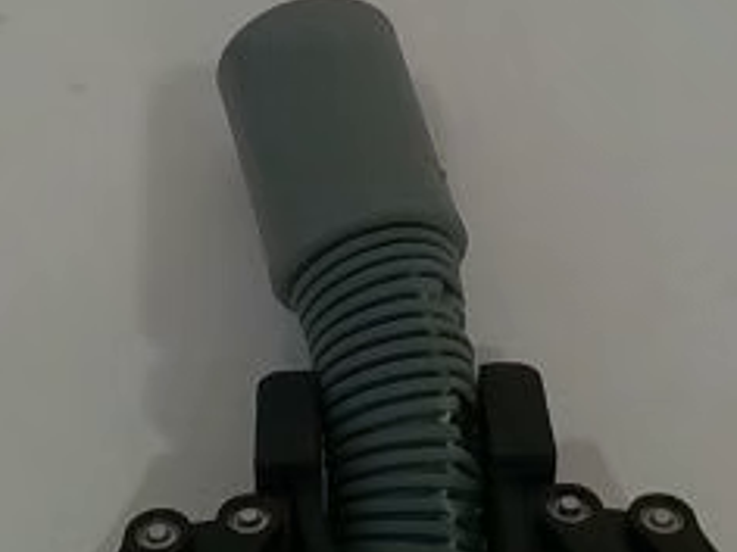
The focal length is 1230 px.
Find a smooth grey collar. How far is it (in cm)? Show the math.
Location: (326, 120)
Edge pixels: (241, 162), (422, 113)
Apparent size = √((422 − 241)² + (162 − 113)²) = 188 px
Actual size ≈ 2.6 cm
Distance from the camera = focal length × actual size ÷ apparent size = 1230 × 2.6 ÷ 188 = 17.0 cm
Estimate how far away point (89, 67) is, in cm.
18.4
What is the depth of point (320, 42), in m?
0.173
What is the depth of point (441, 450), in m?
0.161
